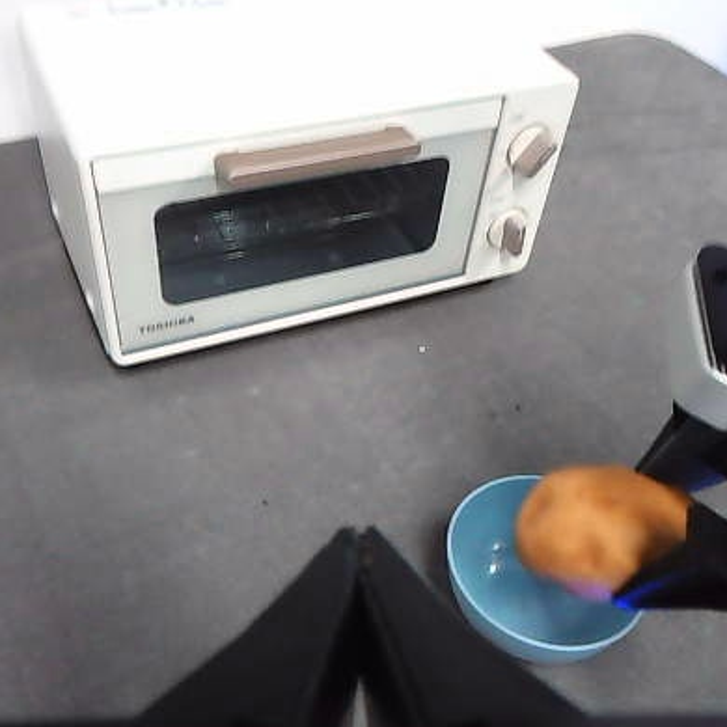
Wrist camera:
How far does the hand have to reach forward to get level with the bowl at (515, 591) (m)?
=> I'd say 0.348 m.
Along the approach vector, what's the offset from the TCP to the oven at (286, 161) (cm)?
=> Approximately 43.6 cm.
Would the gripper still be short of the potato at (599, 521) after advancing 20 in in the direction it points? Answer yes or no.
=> no
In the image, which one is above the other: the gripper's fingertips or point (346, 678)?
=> The gripper's fingertips appear above point (346, 678) in the image.
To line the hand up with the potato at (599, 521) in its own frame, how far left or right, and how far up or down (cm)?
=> Go 11.9 cm right and 13.8 cm down.
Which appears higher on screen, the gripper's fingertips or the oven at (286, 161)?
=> The oven at (286, 161) is higher in the picture.
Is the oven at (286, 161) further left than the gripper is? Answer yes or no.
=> yes
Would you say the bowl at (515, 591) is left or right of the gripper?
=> Right for the bowl at (515, 591).
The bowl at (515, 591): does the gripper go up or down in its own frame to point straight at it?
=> Move the gripper down.
